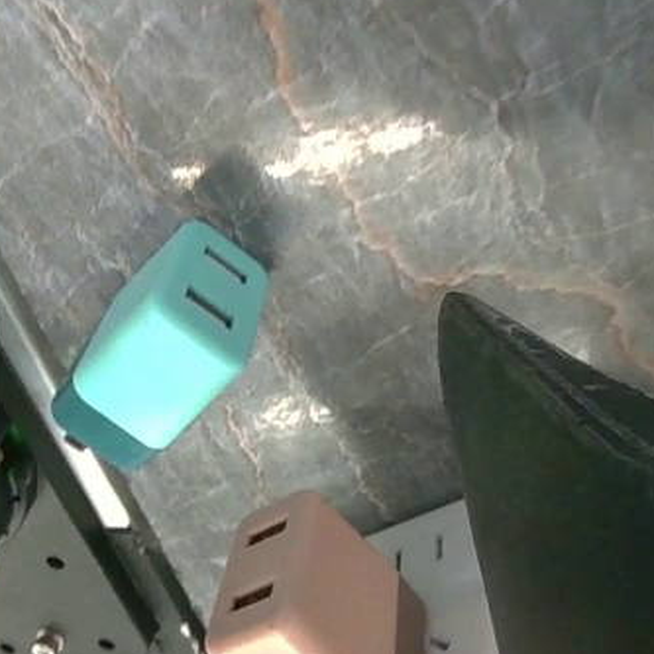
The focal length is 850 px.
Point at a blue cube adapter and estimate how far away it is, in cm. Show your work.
Pixel: (171, 342)
Edges: (79, 441), (248, 258)
Size in the image = sqrt((248 - 79)^2 + (441 - 258)^2) = 249 px
True size: about 5.6 cm
Depth = focal length * true size / size in the image = 850 * 5.6 / 249 = 19.1 cm
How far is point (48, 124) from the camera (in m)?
0.202
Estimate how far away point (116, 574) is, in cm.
27.3
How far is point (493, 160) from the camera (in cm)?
18.2
